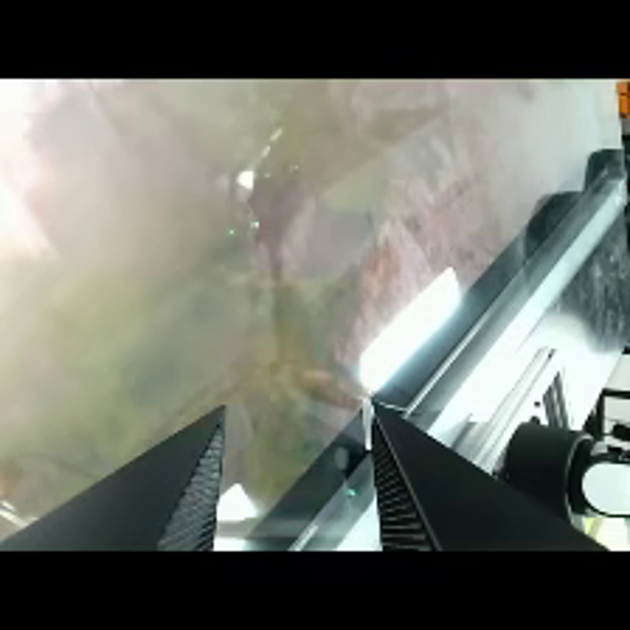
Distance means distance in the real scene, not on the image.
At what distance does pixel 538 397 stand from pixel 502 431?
8.8 centimetres

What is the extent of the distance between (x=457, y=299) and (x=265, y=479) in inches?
12.31

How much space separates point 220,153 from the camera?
17.60 inches

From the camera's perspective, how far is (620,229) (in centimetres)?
106.7

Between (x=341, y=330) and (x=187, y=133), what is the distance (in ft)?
0.71

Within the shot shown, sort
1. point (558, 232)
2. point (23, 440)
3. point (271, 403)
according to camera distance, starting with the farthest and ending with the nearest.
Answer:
1. point (558, 232)
2. point (271, 403)
3. point (23, 440)

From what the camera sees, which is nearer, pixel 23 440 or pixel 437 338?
pixel 23 440

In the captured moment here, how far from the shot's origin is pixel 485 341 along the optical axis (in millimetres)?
761

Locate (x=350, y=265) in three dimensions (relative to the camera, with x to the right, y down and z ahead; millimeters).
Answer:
(47, -50, 567)

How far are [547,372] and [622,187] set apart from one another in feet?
1.26

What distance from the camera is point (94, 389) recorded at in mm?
392

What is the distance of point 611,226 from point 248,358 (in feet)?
2.53

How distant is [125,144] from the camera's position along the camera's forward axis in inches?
15.48

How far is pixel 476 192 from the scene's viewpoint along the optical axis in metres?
0.72

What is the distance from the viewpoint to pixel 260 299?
0.49 metres

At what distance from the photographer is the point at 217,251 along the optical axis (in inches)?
17.85

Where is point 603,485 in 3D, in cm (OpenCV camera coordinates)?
(31.4, 16.2, 68.4)

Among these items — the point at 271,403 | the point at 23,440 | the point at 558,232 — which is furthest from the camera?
the point at 558,232

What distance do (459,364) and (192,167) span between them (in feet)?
1.34

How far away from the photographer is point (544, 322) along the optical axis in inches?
34.12

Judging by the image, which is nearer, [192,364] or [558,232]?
[192,364]

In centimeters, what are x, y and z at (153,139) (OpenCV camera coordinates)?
(-8.4, -11.3, 40.7)

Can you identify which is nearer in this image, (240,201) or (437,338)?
(240,201)
